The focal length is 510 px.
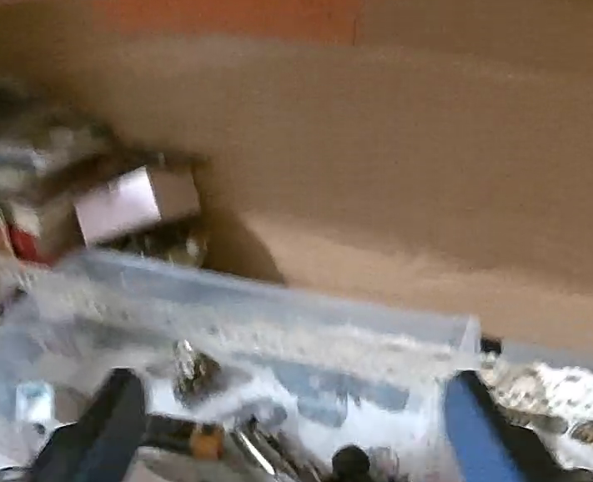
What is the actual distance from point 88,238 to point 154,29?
167 millimetres

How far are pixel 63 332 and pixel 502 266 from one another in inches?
13.14

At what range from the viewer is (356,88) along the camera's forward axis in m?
0.343

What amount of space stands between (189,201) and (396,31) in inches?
8.02

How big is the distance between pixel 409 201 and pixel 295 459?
20.0 centimetres

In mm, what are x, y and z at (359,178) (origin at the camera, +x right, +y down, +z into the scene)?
(46, -46, 374)

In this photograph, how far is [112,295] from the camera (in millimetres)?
344

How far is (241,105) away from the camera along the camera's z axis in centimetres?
37.3

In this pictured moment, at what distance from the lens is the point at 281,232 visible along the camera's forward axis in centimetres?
41.4

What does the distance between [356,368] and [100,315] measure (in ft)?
0.610

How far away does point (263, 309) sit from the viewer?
0.325m

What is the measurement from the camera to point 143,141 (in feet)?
1.346

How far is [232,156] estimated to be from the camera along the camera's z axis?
15.53 inches

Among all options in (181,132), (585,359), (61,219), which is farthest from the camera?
(181,132)

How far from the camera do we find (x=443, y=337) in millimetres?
288

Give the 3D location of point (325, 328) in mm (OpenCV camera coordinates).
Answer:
(20, 61, 352)

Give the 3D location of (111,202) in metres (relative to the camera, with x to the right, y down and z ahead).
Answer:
(-0.134, -0.028, 0.355)

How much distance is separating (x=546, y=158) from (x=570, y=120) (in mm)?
32

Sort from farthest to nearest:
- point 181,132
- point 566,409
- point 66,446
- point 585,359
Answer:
point 181,132, point 585,359, point 566,409, point 66,446

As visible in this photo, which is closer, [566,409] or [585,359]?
[566,409]

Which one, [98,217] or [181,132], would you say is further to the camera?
[181,132]

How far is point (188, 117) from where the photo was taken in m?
0.389

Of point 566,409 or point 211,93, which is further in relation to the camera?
point 211,93
